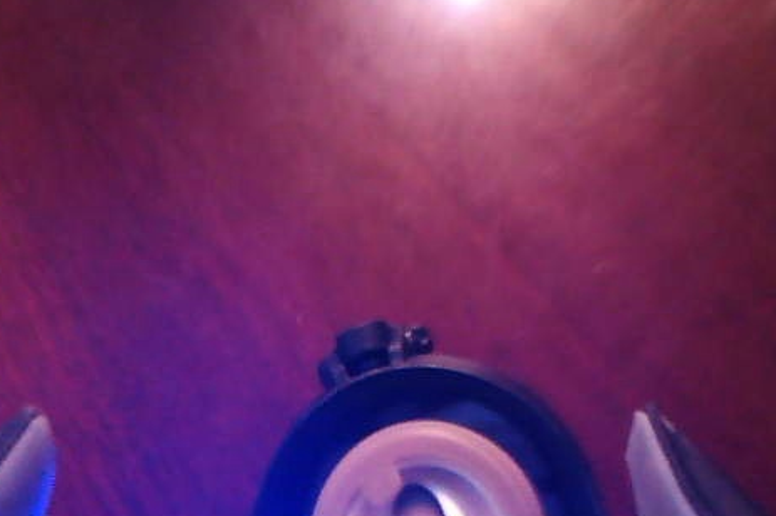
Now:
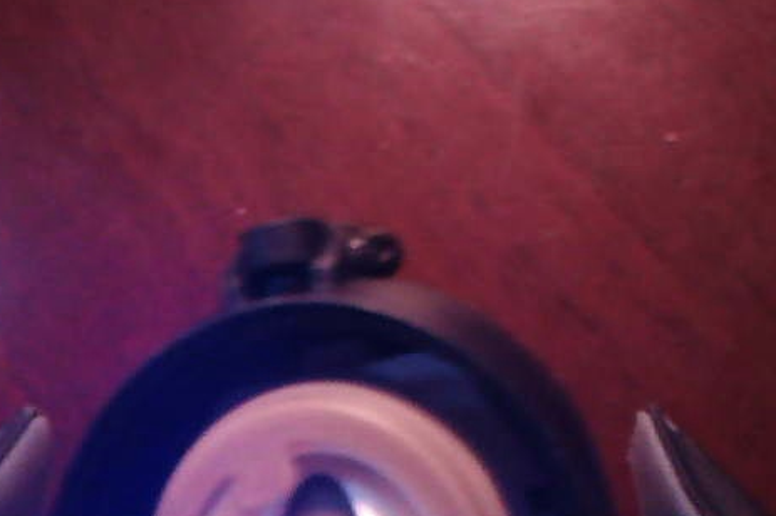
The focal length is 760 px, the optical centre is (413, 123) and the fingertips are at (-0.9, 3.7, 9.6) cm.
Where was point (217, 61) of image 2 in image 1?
[281, 210]
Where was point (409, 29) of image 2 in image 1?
[417, 188]
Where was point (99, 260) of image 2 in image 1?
[196, 355]
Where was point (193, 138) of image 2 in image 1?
[264, 265]
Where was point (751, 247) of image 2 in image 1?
[654, 343]
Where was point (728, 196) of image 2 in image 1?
[637, 308]
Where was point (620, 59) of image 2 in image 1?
[563, 213]
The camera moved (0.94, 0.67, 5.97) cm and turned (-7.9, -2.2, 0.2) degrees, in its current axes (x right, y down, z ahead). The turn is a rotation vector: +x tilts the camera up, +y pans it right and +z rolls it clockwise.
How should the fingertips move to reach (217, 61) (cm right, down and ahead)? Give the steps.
Same point in image 1: (281, 210)
Lens distortion: small
With the camera's turn undone = (281, 210) rotated by (7.9, 2.2, -0.2) degrees = (312, 105)
Parallax in x = 312 - 217 = 95 px
Pixels from centre = 312 - 413 = -101 px
Depth = (focal length · move right - pixels from centre · move ahead) / parallax = (760 · 0.94 - (-101) · 5.97) / 95 = (714.4 - (-602.97)) / 95 = 1317.37 / 95 = 13.9 cm
Right of the camera = (x - centre x) · depth / focal length = (217 - 413) · 13.9 / 760 = -3.6 cm
Down from the camera = (y - centre y) · depth / focal length = (61 - 123) · 13.9 / 760 = -1.1 cm
Offset = (right, down, depth) - fingertips = (-3.6, -1.1, 13.9) - (-0.9, 3.7, 9.6) = (-2.7, -4.8, 4.3) cm
If I closed now, would that point be between the fingertips? no
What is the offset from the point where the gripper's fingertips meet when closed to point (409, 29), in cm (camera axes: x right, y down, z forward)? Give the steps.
Same point in image 1: (417, 188)
Lens distortion: small
With the camera's turn undone = (417, 188) rotated by (7.9, 2.2, -0.2) degrees = (446, 83)
Parallax in y = 83 - 29 = 54 px
Pixels from centre = 83 - 123 = -40 px
Depth = (focal length · move down - pixels from centre · move ahead) / parallax = (760 · 0.67 - (-40) · 5.97) / 54 = (509.2 - (-238.8)) / 54 = 748 / 54 = 13.9 cm
Right of the camera = (x - centre x) · depth / focal length = (409 - 413) · 13.9 / 760 = -0.1 cm
Down from the camera = (y - centre y) · depth / focal length = (29 - 123) · 13.9 / 760 = -1.7 cm
Offset = (right, down, depth) - fingertips = (-0.1, -1.7, 13.9) - (-0.9, 3.7, 9.6) = (0.8, -5.4, 4.3) cm
If I closed now, would that point be between the fingertips? no
